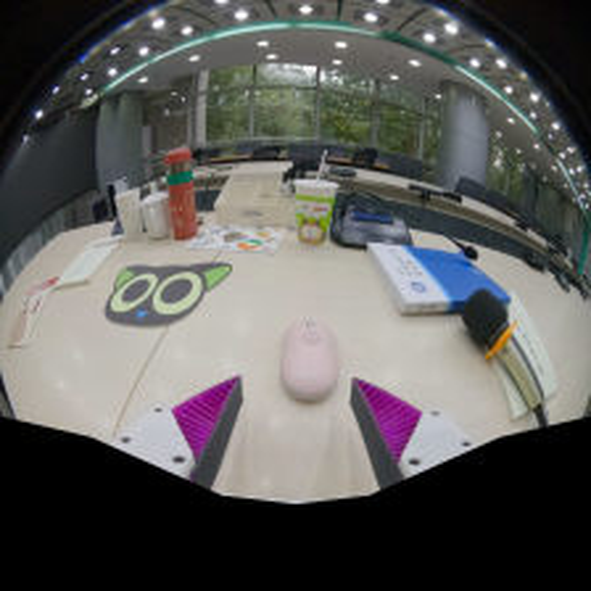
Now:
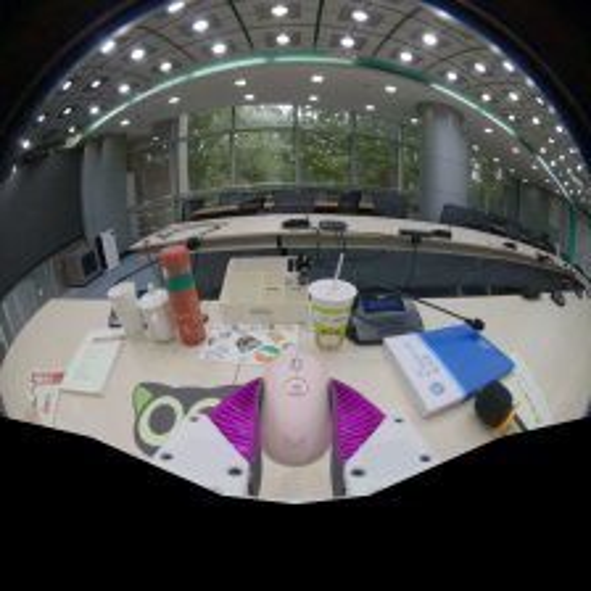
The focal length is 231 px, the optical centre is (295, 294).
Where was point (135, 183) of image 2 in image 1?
[151, 135]
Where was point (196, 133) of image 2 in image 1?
[216, 88]
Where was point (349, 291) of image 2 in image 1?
[332, 185]
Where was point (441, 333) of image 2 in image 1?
[431, 252]
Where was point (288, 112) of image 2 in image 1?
[312, 73]
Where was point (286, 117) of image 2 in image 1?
[309, 78]
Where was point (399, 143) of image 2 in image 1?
[423, 115]
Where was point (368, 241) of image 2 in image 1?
[376, 191]
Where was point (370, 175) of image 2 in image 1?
[392, 143]
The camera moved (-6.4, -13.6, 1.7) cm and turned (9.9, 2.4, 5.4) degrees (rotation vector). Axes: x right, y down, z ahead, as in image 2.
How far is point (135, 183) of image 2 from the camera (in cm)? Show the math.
In image 1: (151, 135)
Lens distortion: too large to triangulate
Depth by eye: about 390.7 cm
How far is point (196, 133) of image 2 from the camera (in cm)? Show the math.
In image 1: (216, 88)
Lens distortion: too large to triangulate
Depth by eye: about 375.3 cm
